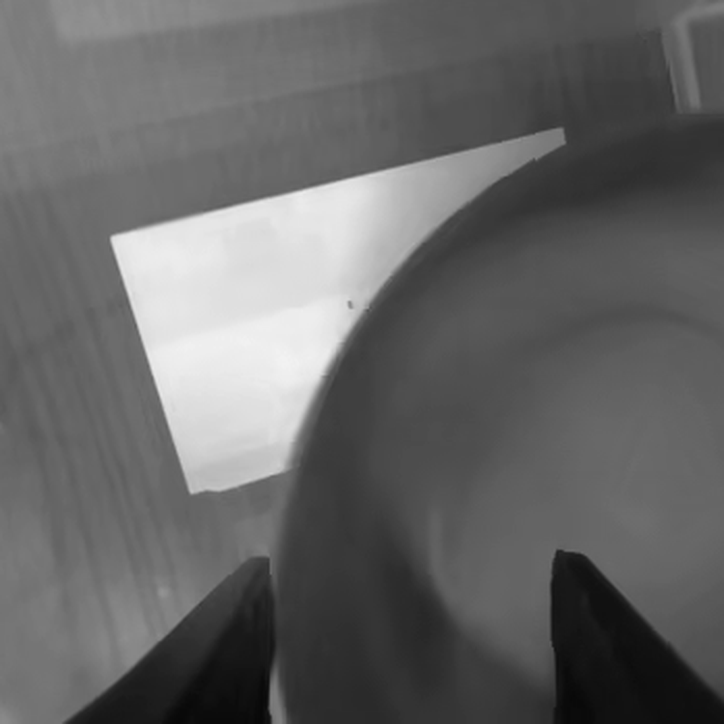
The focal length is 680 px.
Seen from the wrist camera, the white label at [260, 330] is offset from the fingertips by 4 centimeters left.
